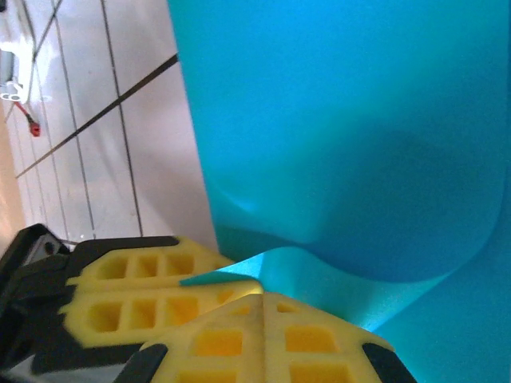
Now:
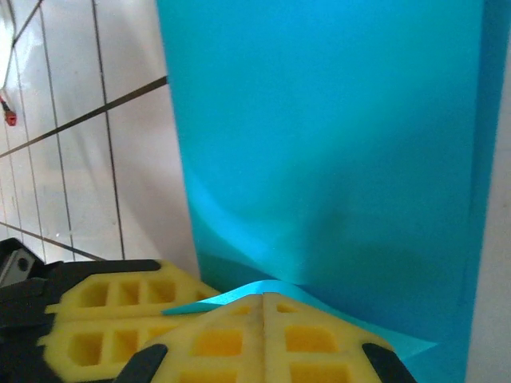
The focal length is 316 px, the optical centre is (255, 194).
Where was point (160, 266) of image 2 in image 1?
[177, 241]
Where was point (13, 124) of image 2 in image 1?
[38, 134]
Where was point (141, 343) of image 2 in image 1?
[161, 309]
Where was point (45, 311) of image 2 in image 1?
[66, 283]
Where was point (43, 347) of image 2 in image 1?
[64, 315]
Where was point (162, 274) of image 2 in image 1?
[180, 248]
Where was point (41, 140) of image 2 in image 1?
[62, 146]
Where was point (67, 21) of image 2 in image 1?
[80, 24]
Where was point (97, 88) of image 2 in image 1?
[110, 83]
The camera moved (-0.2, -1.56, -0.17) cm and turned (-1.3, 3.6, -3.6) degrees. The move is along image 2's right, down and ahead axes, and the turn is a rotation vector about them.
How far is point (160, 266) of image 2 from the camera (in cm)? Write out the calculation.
Match in image 1: (177, 241)
Lens distortion: small
Corrected for the turn = (177, 241) rotated by (1.3, -3.6, 3.6) degrees = (153, 229)
Parallax in y = 229 - 266 = -37 px
Pixels from centre = 229 - 194 = 35 px
Depth = (focal length * move down - pixels from centre * move ahead) / parallax = (316 * (-1.56) - 35 * (-0.17)) / (-37) = (-492.96 - (-5.95)) / (-37) = -487.01 / (-37) = 13.2 cm
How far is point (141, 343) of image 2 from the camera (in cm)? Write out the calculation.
Match in image 1: (161, 309)
Lens distortion: small
Corrected for the turn = (161, 309) rotated by (1.3, -3.6, 3.6) degrees = (133, 297)
Parallax in y = 297 - 343 = -46 px
Pixels from centre = 297 - 194 = 103 px
Depth = (focal length * move down - pixels from centre * move ahead) / parallax = (316 * (-1.56) - 103 * (-0.17)) / (-46) = (-492.96 - (-17.51)) / (-46) = -475.45 / (-46) = 10.3 cm
